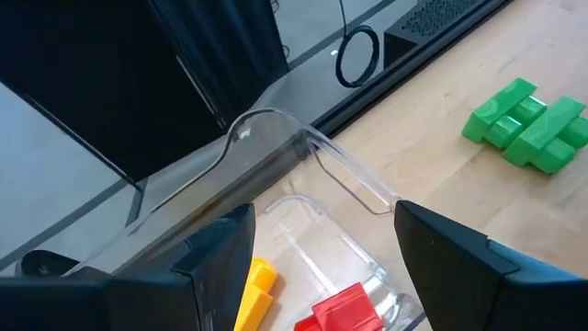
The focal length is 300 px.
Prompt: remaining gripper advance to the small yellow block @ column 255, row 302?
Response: In the pointing direction, the distance still to close between the jaws and the small yellow block @ column 255, row 302 is 8.0 cm.

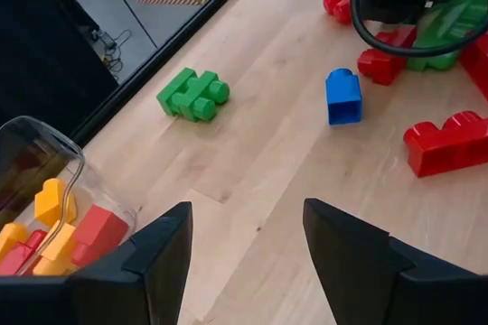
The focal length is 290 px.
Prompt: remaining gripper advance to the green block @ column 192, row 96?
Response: In the pointing direction, the distance still to close between the jaws and the green block @ column 192, row 96 is 28.4 cm.

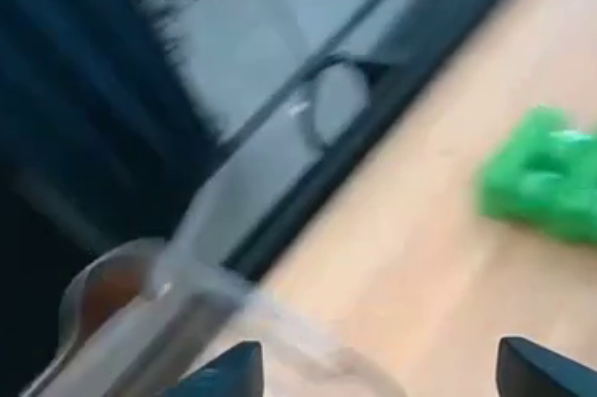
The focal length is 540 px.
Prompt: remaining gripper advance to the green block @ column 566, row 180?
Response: In the pointing direction, the distance still to close between the jaws and the green block @ column 566, row 180 is 18.6 cm.

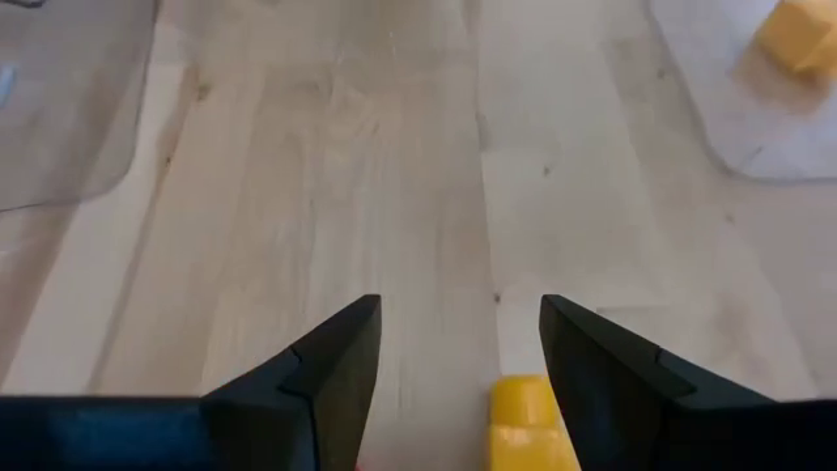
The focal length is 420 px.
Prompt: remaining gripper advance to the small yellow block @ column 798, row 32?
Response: In the pointing direction, the distance still to close between the jaws and the small yellow block @ column 798, row 32 is 19.9 cm.

